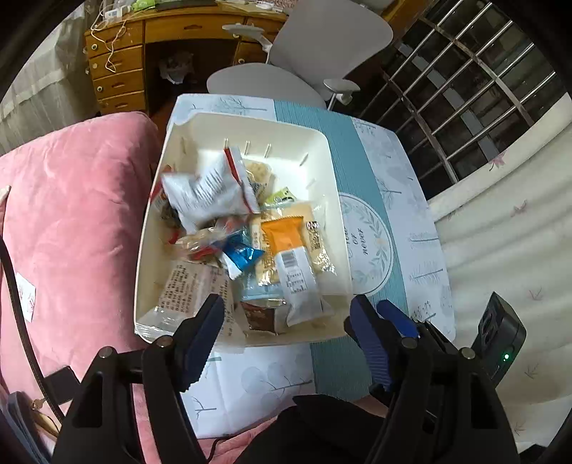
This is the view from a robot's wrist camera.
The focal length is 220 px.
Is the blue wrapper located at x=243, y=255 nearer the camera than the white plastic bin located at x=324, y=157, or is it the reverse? The blue wrapper
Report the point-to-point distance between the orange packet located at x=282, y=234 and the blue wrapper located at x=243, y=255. 0.054 m
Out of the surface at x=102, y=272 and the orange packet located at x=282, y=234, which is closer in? The orange packet located at x=282, y=234
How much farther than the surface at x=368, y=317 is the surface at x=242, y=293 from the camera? 0.161 m
